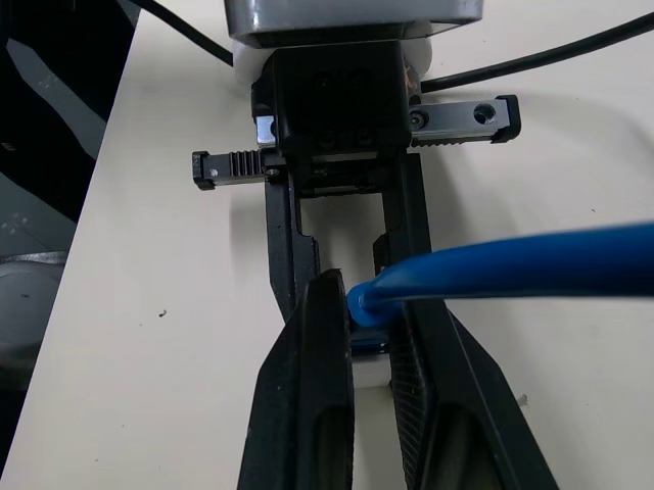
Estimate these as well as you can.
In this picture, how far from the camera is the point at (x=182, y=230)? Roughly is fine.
That's 18cm.
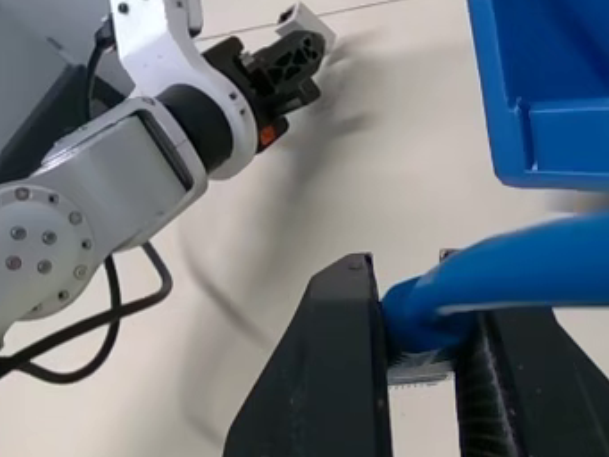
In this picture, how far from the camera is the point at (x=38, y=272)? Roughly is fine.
That's 30cm.
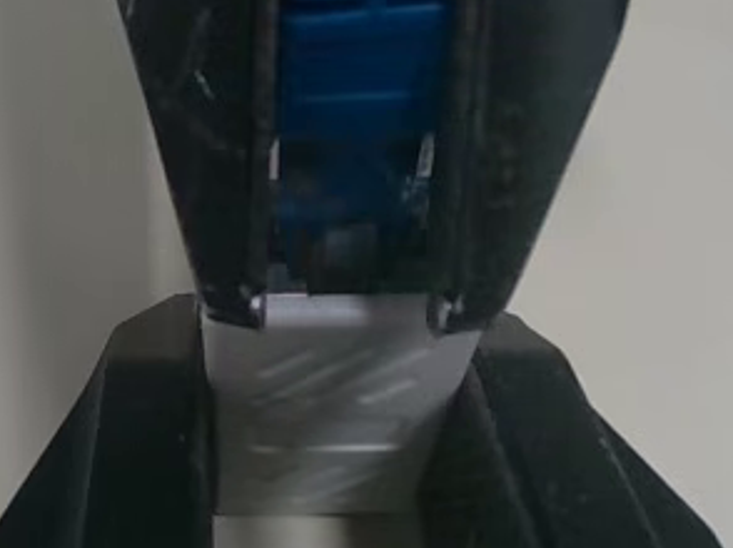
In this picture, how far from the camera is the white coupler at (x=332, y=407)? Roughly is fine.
That's 8cm.
